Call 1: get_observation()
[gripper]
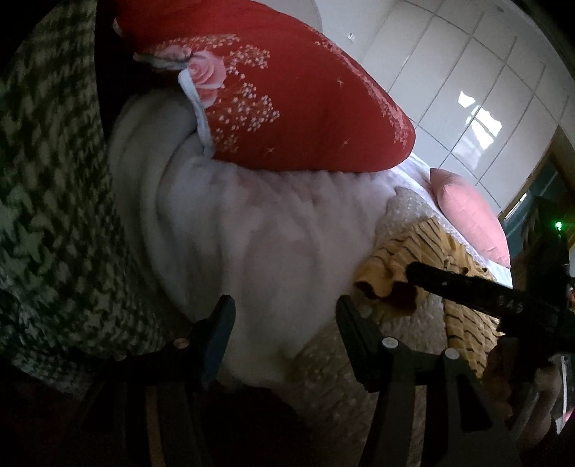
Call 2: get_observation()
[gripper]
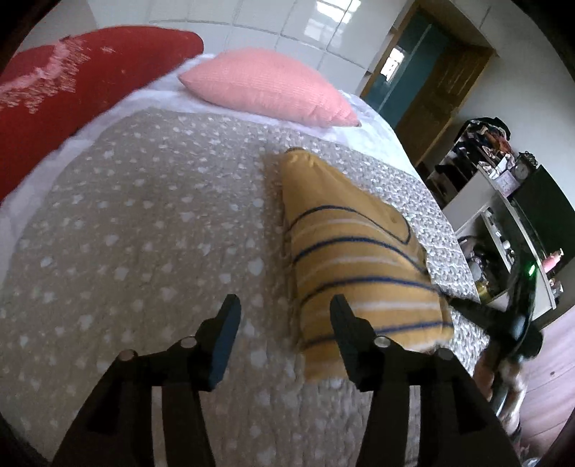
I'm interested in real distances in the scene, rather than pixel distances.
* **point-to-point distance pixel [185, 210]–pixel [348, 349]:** 9 in
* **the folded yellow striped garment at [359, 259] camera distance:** 7 in
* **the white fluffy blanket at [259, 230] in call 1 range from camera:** 9 in
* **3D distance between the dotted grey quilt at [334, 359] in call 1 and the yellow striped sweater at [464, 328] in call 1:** 10 in
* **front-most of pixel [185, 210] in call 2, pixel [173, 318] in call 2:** Pixel [173, 318] in call 2
